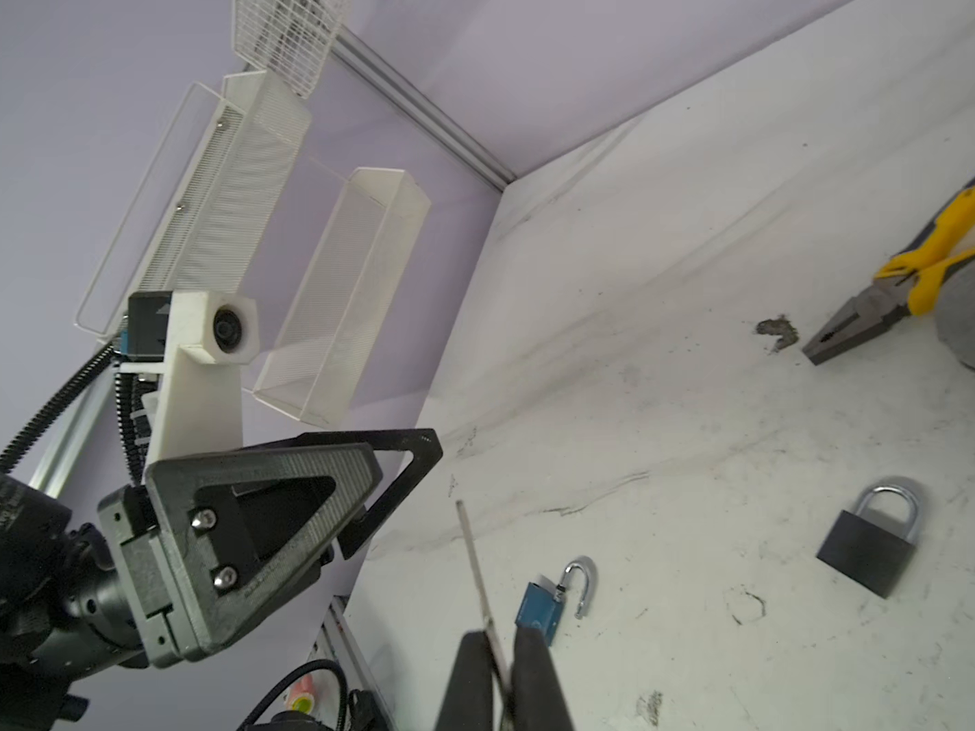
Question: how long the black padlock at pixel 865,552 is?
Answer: About 2.0 inches.

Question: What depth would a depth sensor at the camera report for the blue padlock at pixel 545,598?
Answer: About 14.9 inches.

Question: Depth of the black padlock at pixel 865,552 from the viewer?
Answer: About 9.0 inches.

